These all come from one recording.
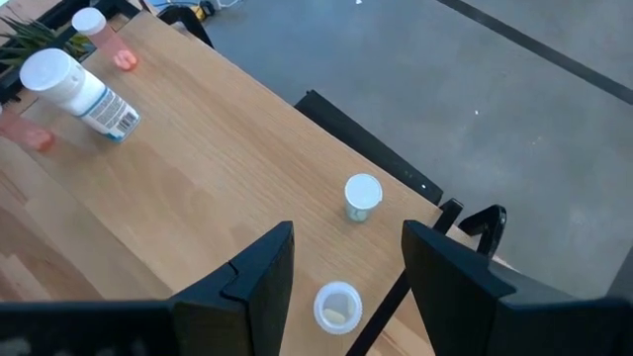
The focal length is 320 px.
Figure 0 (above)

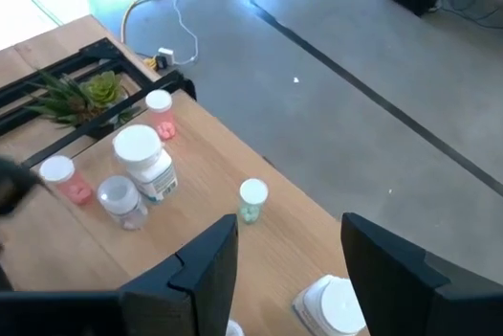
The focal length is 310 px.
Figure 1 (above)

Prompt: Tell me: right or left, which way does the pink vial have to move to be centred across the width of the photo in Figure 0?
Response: Right

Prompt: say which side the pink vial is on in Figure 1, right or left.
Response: Left

